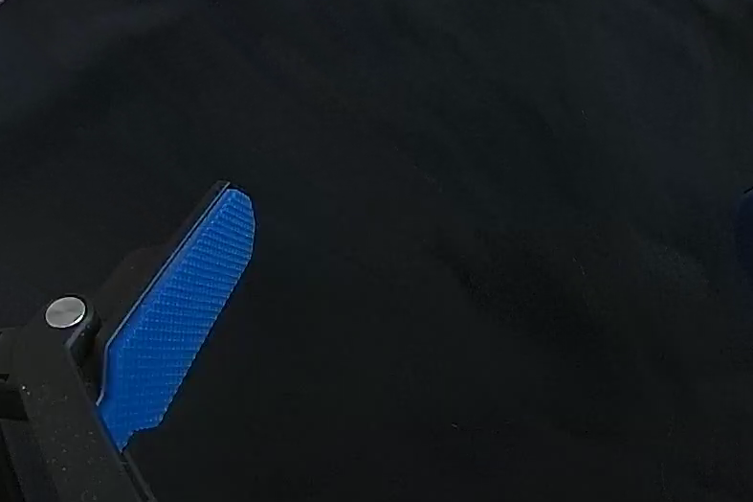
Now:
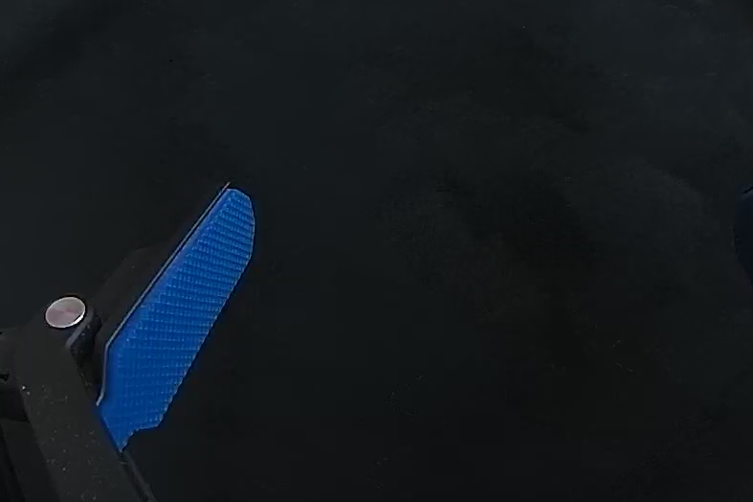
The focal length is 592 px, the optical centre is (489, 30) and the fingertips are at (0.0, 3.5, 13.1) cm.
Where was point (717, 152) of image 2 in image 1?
[719, 217]
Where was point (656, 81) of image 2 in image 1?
[659, 145]
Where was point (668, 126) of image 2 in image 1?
[670, 191]
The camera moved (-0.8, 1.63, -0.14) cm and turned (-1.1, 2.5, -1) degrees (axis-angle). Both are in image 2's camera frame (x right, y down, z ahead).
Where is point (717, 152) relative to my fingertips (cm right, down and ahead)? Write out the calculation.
Same point in image 1: (719, 217)
Lens distortion: too large to triangulate
Estimated depth ≈ 15.7 cm
Right of the camera ≈ 6.5 cm
Down from the camera ≈ 3.5 cm
From the fingertips = (right, down, depth) - fingertips = (6.5, 3.5, 15.7) - (0.0, 3.5, 13.1) = (6.5, 0.0, 2.6) cm
Would closing now pinch that exact spot? no
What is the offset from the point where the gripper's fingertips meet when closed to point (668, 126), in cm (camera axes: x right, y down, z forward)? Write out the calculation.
Same point in image 1: (670, 191)
Lens distortion: too large to triangulate
Estimated depth ≈ 16.0 cm
Right of the camera ≈ 5.1 cm
Down from the camera ≈ 2.7 cm
From the fingertips = (right, down, depth) - fingertips = (5.1, 2.7, 16.0) - (0.0, 3.5, 13.1) = (5.1, -0.8, 2.9) cm
Would closing now pinch that exact spot? no
